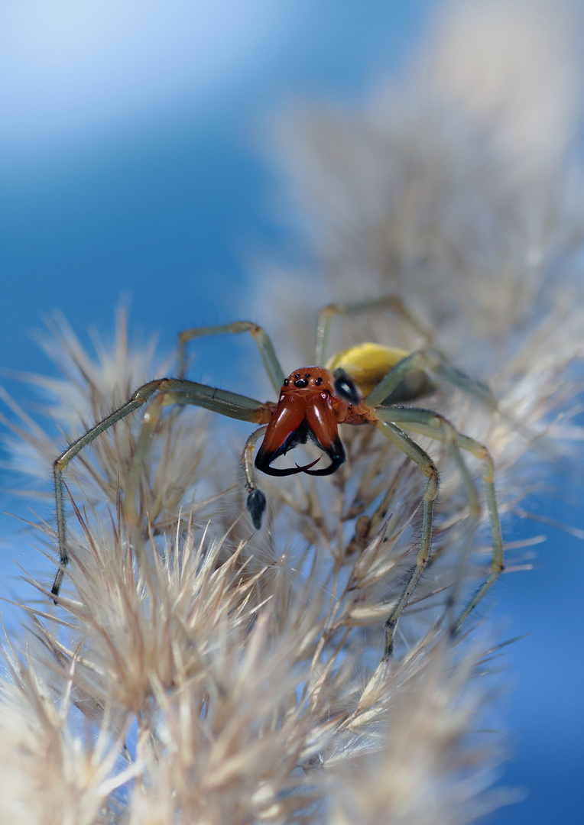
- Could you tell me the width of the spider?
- 0.020 metres
